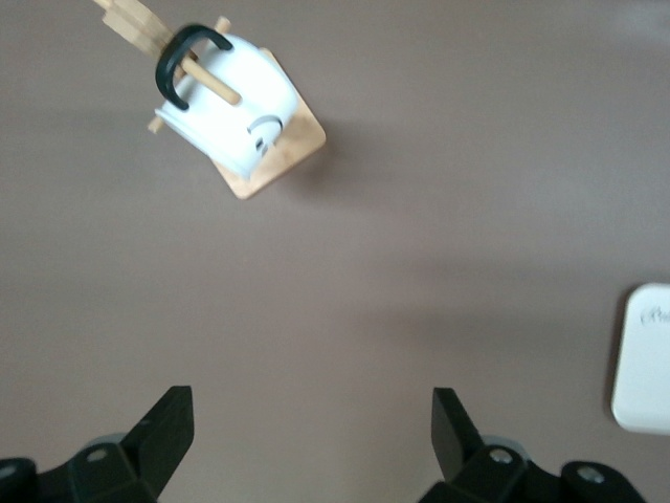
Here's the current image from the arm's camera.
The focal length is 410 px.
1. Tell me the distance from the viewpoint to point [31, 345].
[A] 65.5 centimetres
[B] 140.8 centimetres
[A]
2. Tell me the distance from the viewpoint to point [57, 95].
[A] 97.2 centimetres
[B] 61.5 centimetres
[B]
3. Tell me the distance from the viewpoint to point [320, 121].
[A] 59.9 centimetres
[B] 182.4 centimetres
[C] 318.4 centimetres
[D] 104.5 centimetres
[A]
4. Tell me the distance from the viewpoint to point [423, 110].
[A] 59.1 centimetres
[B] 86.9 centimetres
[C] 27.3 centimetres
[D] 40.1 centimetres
[A]
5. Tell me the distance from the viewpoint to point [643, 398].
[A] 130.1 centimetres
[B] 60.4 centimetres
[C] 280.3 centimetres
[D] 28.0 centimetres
[B]
